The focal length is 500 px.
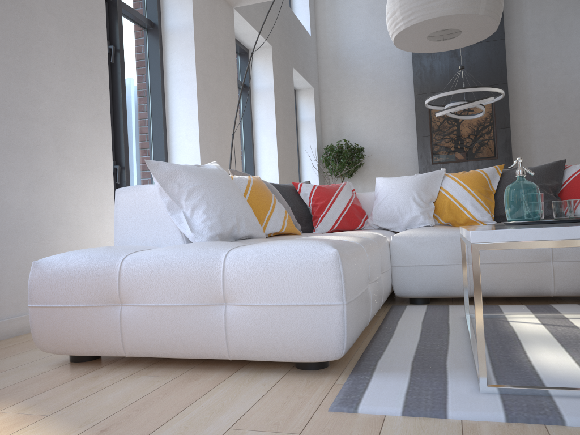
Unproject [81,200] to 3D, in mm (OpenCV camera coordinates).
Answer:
(-1296, -107, 3119)

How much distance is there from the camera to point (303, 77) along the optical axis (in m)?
8.48

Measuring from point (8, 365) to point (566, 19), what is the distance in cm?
933

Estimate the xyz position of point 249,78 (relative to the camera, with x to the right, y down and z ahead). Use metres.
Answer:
(-0.56, -1.93, 6.98)

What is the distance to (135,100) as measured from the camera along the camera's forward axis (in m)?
4.55

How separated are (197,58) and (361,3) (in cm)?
564

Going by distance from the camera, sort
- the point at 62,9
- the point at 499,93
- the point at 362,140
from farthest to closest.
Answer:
the point at 362,140 > the point at 499,93 > the point at 62,9

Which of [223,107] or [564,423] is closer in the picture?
[564,423]

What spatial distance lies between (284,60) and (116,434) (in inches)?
269

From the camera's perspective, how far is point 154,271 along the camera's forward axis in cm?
177

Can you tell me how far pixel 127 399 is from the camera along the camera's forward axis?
1487 mm

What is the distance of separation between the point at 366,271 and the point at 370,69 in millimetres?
7965

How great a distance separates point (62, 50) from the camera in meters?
3.04

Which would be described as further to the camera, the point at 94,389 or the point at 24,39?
the point at 24,39

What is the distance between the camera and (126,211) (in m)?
2.41

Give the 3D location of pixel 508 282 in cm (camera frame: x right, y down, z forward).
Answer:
(116, 35, 267)

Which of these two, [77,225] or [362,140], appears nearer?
[77,225]

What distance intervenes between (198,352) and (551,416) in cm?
108

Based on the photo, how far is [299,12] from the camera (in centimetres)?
920

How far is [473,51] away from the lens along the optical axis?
27.7 feet

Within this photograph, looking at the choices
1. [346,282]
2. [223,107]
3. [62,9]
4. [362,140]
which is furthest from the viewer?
[362,140]

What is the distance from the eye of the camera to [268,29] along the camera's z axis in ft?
22.3

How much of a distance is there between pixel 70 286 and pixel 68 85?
1.69 m
